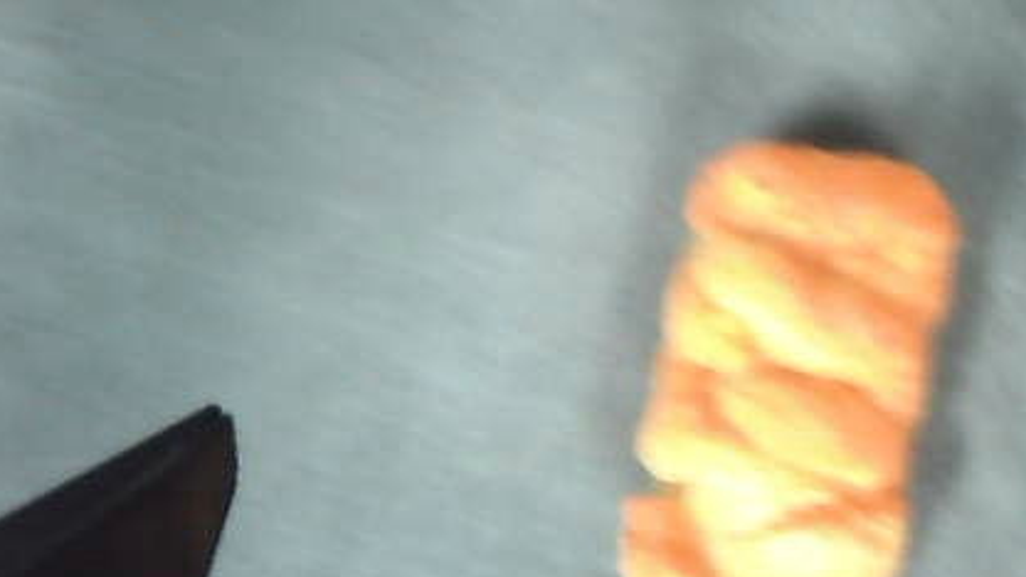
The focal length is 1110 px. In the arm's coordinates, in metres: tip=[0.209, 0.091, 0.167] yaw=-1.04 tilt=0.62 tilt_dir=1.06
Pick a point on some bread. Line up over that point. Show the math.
Bread: at (795, 398)
Going straight down, the gripper lands at: (811, 400)
Gap right in the picture ≈ -0.003 m
Gap up in the picture ≈ 0.001 m
Picture right, in the arm's axes = (cos(yaw), sin(yaw)) = (cos(-1.04), sin(-1.04)) = (0.506, -0.862)
Picture up, in the arm's axes = (-sin(yaw), cos(yaw)) = (0.862, 0.506)
Move = gap right · picture right + gap up · picture up = -0.003 · (0.506, -0.862) + 0.001 · (0.862, 0.506) = (-0.001, 0.003) m
Target = tip + move = (0.209, 0.091) + (-0.001, 0.003) = (0.208, 0.094) m
Distance to move = √((-0.001)² + 0.003²) = 0.003 m
Lined up before the move (within 0.02 m)? 0.003 < 0.02, so yes
